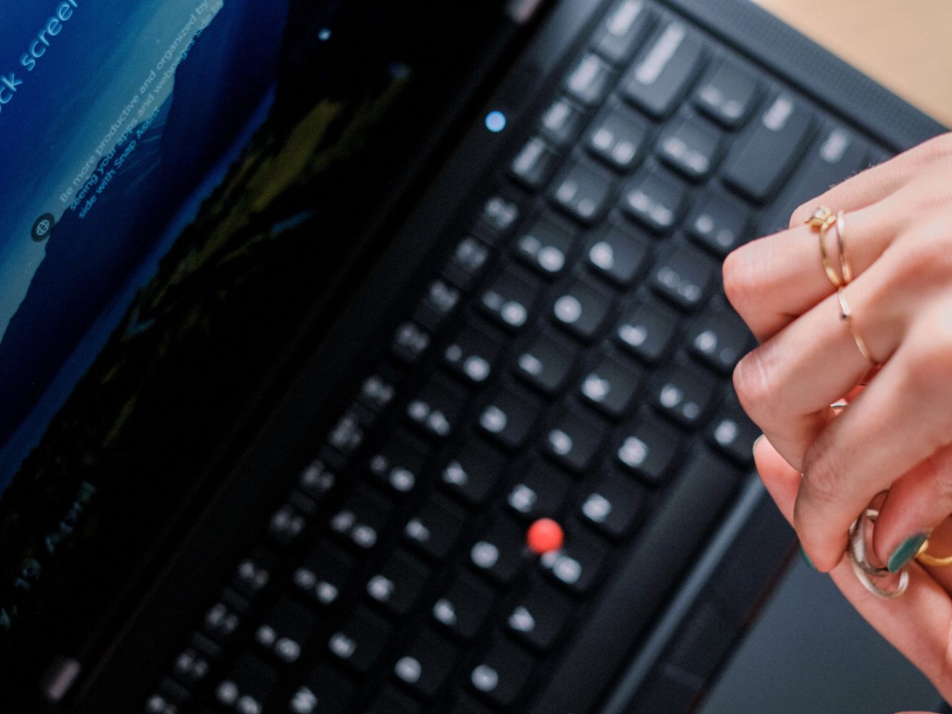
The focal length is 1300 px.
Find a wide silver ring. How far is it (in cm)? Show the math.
Location: (868, 567)
Endpoints: (852, 522), (889, 598)
Size in the image = √((889 − 852)² + (598 − 522)²) = 85 px
Actual size ≈ 1.9 cm
Depth = focal length × actual size ÷ size in the image = 1300 × 1.9 ÷ 85 = 29.1 cm
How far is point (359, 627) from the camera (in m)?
0.303
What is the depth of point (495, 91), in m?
0.324
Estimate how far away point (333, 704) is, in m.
0.300
